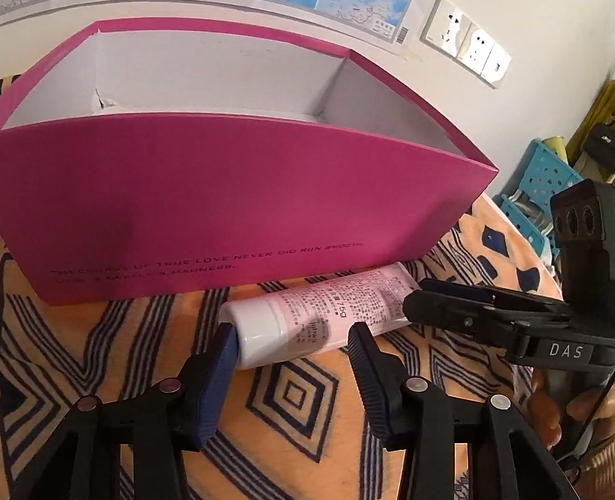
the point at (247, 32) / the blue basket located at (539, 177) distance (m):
0.849
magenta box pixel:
(217, 205)
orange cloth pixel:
(303, 451)
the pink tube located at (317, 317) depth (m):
0.138
